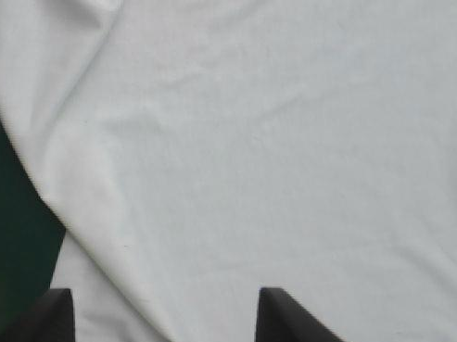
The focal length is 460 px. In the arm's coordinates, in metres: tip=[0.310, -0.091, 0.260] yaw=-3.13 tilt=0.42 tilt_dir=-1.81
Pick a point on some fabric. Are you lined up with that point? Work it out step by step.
Fabric: pixel (221, 148)
Going straight down, the gripper lands at: (137, 260)
Offset right in the picture ~ 0.059 m
Offset up in the picture ~ 0.072 m
Picture right, in the arm's axes = (cos(yaw), sin(yaw)) = (cos(-3.13), sin(-3.13)) = (-1.000, -0.012)
Picture up, in the arm's axes = (-sin(yaw), cos(yaw)) = (0.012, -1.000)
Move = offset right * picture right + offset up * picture up = 0.059 * (-1.000, -0.012) + 0.072 * (0.012, -1.000) = (-0.058, -0.073) m
Target = tip + move = (0.310, -0.091) + (-0.058, -0.073) = (0.252, -0.164) m
Distance to move = sqrt((-0.058)**2 + (-0.073)**2) = 0.093 m
Lined up (within 0.02 m)? 0.093 >= 0.02, so no
